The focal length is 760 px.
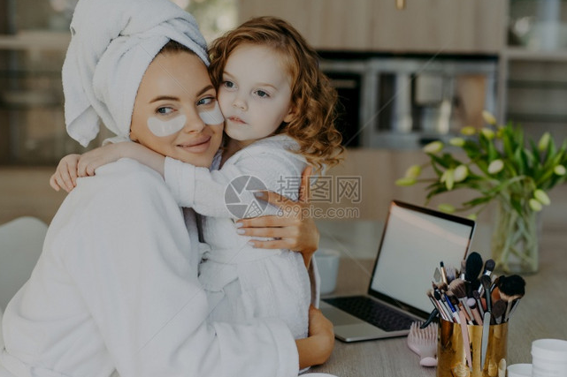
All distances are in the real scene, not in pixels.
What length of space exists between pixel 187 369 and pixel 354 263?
3.61 feet

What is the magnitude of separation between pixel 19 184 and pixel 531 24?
247 cm

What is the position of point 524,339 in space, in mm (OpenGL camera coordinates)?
(446, -281, -1409)

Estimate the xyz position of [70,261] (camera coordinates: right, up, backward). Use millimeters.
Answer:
(-289, -100, -1040)

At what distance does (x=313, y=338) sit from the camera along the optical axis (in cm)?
119

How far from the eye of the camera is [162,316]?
1.01 m

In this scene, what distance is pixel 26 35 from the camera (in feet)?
11.4

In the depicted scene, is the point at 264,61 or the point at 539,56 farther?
the point at 539,56

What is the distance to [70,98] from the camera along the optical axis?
1.18m

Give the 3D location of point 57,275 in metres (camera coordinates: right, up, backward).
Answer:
(-0.32, -0.12, -1.08)

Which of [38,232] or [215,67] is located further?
[38,232]

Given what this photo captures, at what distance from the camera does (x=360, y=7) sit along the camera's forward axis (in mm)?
3389

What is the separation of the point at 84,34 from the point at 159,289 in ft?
1.29

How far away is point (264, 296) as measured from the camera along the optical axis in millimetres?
1197

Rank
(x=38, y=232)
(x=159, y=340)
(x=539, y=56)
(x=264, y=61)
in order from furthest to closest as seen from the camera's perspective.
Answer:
(x=539, y=56) > (x=38, y=232) > (x=264, y=61) > (x=159, y=340)

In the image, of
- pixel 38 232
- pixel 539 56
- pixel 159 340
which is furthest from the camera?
pixel 539 56

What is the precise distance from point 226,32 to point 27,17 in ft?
8.62

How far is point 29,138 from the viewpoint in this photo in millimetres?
3639

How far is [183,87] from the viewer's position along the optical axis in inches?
44.4

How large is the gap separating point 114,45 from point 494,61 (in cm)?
260

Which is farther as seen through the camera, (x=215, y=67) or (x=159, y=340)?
(x=215, y=67)

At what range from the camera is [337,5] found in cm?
339

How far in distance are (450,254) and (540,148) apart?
686 mm
